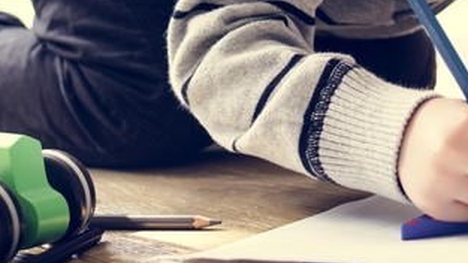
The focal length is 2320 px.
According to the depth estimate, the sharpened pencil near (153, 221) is 1.242 metres from the camera.
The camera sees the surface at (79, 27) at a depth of 1.458 metres.
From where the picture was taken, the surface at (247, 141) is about 1.189 metres away.
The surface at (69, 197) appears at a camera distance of 1.199 metres.
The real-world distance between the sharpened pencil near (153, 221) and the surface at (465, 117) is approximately 0.206 metres.
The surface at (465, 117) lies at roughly 1.107 metres from the camera.
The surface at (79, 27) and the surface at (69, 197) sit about 0.276 metres from each other.
